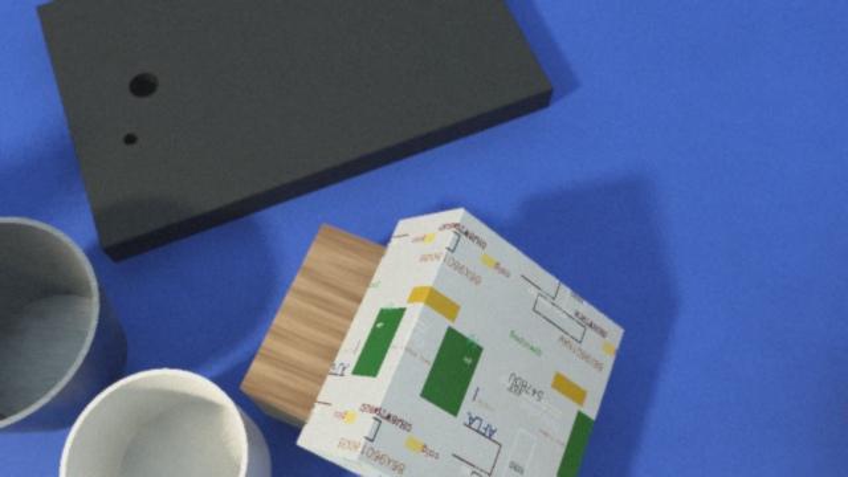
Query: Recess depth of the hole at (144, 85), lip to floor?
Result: 0.4 inches
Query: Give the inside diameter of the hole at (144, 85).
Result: 0.5 inches
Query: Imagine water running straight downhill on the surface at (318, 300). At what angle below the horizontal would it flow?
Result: 0°
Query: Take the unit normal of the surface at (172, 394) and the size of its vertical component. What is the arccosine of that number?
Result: 89°
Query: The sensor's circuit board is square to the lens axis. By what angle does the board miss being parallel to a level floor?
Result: 23°
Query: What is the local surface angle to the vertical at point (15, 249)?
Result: 9°
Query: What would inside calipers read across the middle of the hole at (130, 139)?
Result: 0.2 inches
